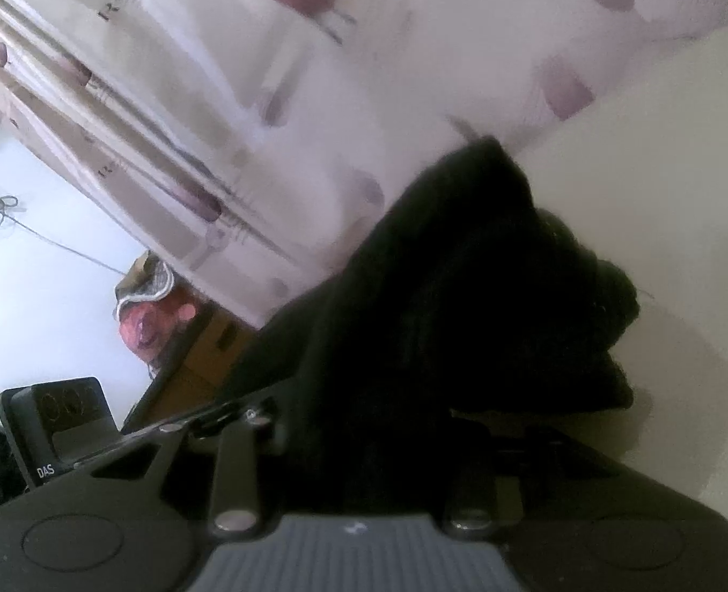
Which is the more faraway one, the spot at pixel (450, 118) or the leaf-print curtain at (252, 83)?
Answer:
The leaf-print curtain at (252, 83)
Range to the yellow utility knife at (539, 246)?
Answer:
Not in view
